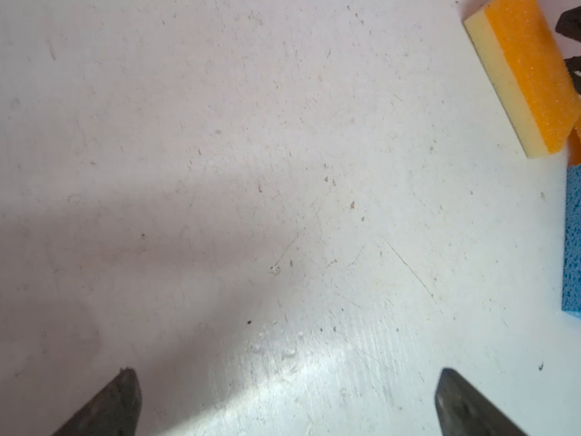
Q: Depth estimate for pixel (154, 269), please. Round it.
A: around 0.13 metres
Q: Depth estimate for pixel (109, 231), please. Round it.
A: around 0.12 metres
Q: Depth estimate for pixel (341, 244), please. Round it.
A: around 0.17 metres
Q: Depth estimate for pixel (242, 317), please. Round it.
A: around 0.14 metres
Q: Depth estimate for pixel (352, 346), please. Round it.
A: around 0.17 metres
